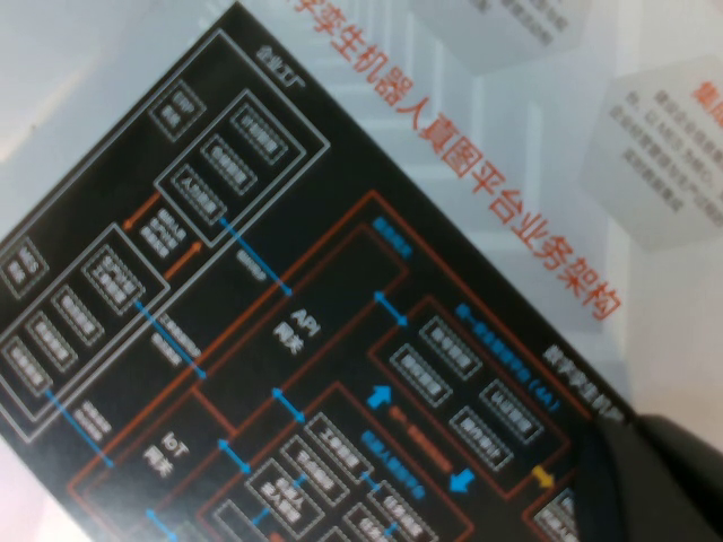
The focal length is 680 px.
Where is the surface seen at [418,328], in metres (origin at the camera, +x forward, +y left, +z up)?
(0.128, -0.011, -0.008)

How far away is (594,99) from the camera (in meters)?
0.13

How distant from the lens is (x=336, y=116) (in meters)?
0.13

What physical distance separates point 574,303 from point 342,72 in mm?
62

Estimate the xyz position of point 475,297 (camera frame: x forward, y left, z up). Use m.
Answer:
(0.127, -0.022, -0.002)

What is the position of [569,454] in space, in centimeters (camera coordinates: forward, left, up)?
(12.4, -3.8, -3.0)

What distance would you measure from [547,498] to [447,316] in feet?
0.12

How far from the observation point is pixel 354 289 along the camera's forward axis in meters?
0.13

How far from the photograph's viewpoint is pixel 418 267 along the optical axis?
0.13 metres

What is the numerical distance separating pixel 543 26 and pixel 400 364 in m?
0.07

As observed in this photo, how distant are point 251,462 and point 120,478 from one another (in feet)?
0.09

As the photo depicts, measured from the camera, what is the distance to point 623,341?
0.12 metres

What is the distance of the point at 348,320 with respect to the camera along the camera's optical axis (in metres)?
0.13

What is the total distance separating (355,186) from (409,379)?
1.50 inches

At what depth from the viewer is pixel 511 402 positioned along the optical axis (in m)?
0.12

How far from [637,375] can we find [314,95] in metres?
0.08

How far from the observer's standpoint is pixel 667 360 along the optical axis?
0.408 feet

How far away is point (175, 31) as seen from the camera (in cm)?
14.0
